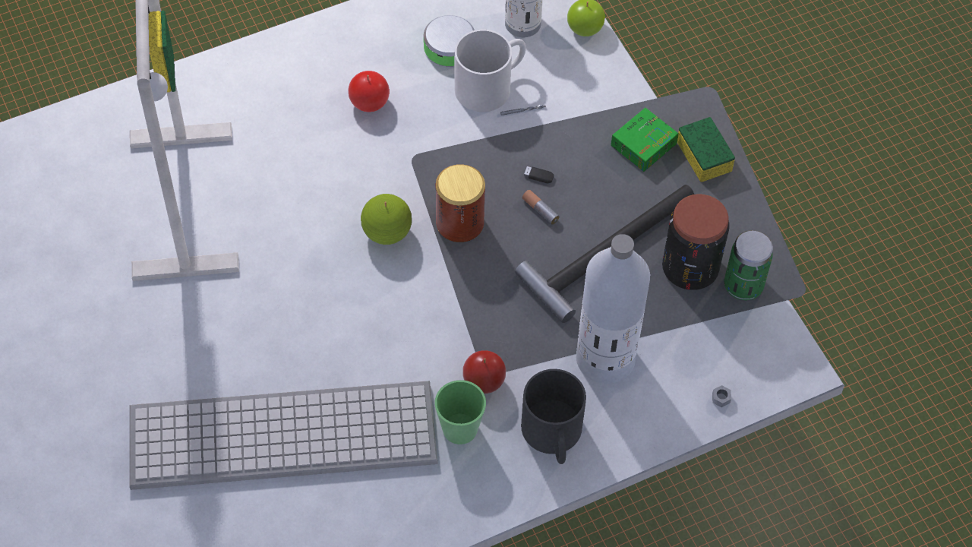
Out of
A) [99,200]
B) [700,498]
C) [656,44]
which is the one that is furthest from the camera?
[656,44]

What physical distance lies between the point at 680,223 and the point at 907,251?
4.338ft

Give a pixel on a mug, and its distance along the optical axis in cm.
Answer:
[484, 69], 299.9 cm

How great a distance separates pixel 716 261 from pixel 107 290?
2.991ft

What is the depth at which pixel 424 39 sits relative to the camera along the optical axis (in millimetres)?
2994

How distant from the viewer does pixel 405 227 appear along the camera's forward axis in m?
2.79

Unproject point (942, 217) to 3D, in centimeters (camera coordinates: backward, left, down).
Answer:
(-390.8, -96.7, -11.8)

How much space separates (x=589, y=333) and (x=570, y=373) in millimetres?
63

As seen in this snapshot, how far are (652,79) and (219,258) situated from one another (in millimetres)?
1564

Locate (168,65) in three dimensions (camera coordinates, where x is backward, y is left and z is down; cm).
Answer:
(-255.9, 44.0, -28.8)

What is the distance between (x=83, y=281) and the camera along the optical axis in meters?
2.78

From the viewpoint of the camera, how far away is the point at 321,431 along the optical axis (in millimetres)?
2638

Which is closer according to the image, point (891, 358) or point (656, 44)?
point (891, 358)

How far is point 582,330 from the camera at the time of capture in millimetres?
2630

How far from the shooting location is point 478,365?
265.0cm

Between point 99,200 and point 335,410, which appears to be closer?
point 335,410

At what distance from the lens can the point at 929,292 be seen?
3809 millimetres

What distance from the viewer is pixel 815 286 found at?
3812 mm
